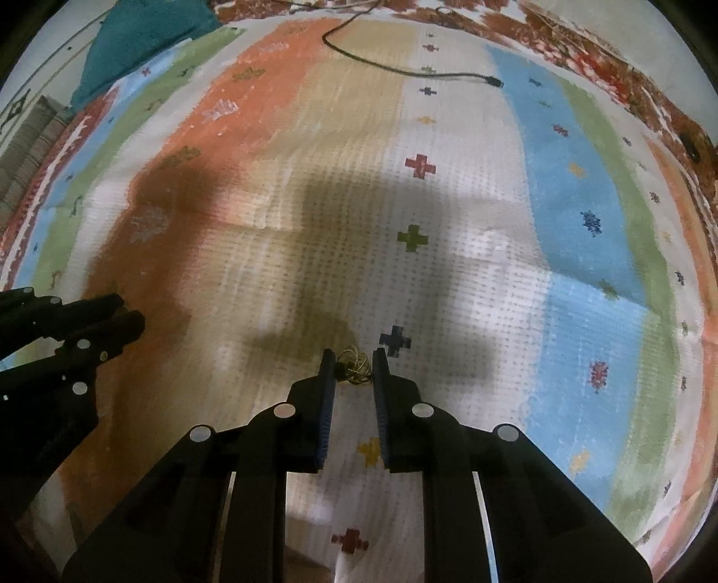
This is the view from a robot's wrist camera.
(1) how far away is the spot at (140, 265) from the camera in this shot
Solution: 146 mm.
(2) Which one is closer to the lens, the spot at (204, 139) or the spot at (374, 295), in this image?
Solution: The spot at (374, 295).
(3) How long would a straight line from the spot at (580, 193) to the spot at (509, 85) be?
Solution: 159 mm.
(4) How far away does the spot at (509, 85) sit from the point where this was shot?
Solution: 207 mm.
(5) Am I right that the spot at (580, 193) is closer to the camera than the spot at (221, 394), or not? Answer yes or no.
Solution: No.
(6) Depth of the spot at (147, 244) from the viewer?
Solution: 151 mm.
